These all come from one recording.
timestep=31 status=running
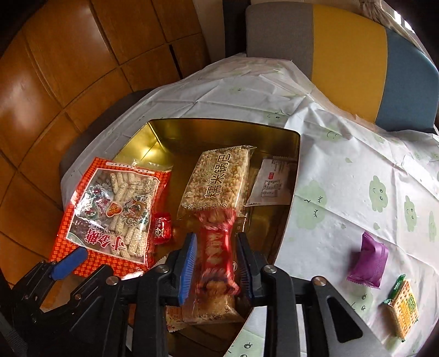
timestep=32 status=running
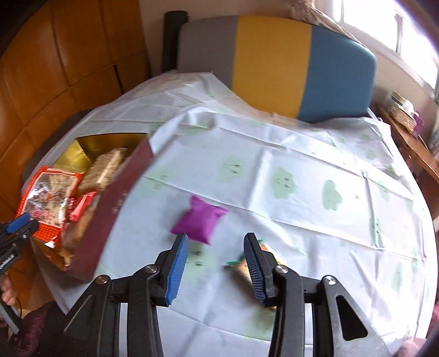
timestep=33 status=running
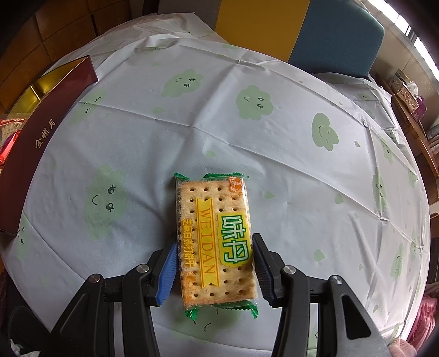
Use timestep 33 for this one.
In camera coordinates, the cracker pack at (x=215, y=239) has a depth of 10.3 centimetres.
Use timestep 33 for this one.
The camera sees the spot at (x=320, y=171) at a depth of 15.3 centimetres.
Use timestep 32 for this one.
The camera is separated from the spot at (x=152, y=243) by 21.5 centimetres.
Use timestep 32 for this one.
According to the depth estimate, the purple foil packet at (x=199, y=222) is 20.7 centimetres from the camera.
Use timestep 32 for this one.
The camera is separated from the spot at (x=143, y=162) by 27.9 centimetres.
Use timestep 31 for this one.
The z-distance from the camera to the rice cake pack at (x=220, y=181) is 19.4 centimetres.
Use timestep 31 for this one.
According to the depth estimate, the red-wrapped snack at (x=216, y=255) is 13.8 centimetres from the camera.
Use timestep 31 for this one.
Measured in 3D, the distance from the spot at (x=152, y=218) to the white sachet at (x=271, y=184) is 15.7 centimetres.
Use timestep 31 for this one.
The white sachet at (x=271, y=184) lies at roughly 18.1 centimetres from the camera.
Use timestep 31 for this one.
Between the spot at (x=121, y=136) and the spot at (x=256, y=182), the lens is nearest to the spot at (x=256, y=182).
